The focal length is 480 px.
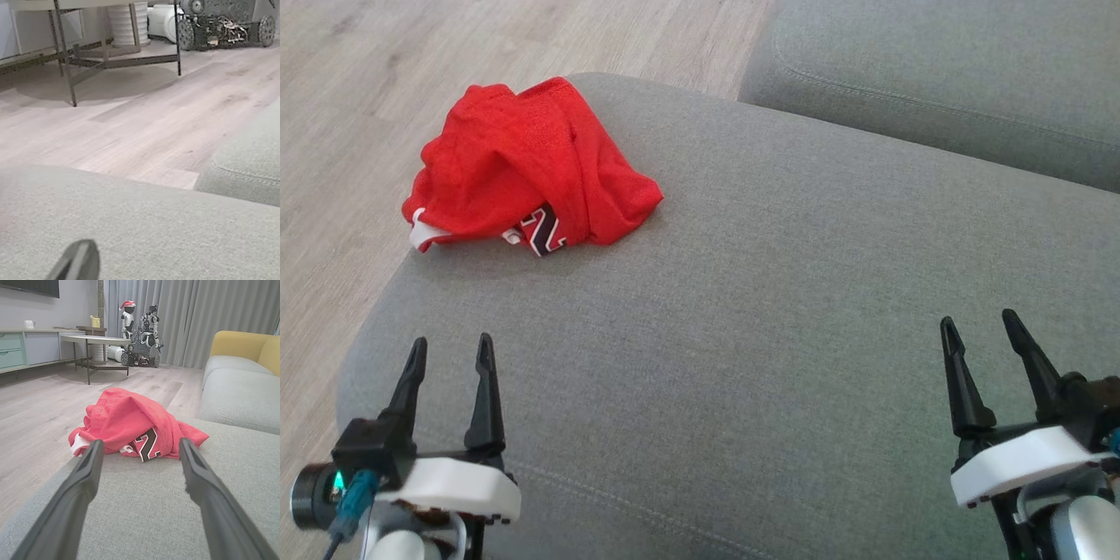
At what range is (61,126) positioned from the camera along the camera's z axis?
6.643 feet

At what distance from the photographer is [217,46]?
11.258ft

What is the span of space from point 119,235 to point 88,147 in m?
1.346

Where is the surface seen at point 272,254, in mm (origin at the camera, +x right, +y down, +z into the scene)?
(104, 89, 357)

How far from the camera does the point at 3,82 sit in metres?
2.931

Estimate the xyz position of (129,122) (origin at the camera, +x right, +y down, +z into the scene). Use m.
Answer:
(-0.040, -0.066, 1.996)

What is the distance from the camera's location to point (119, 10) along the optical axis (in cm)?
361.3

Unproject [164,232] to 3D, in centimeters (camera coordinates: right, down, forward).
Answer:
(2.1, 8.1, 40.9)

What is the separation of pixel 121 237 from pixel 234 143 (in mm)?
330

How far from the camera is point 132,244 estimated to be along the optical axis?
1.287 ft

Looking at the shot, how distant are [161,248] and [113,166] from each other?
3.889 ft

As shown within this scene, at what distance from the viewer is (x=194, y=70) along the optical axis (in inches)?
111.47

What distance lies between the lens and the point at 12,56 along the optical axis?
8.970 ft

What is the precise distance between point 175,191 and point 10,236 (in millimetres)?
179

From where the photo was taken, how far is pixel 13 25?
2.713 metres

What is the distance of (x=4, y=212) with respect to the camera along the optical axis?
1.605ft
